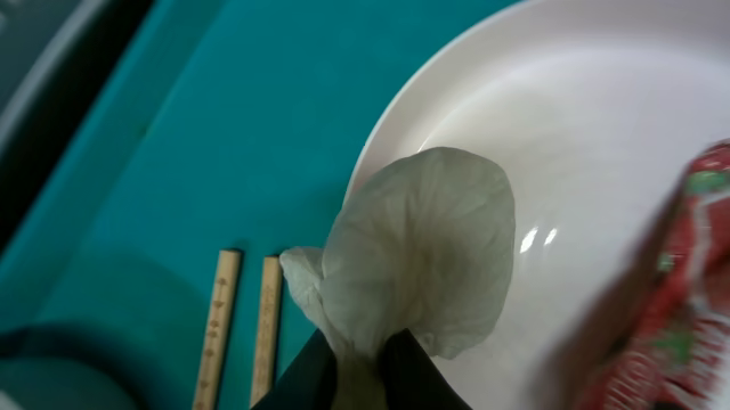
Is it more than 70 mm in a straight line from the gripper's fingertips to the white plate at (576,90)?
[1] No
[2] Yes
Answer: 2
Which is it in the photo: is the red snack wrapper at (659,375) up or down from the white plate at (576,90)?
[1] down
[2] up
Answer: 1
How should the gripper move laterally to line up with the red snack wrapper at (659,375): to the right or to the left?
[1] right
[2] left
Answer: 1
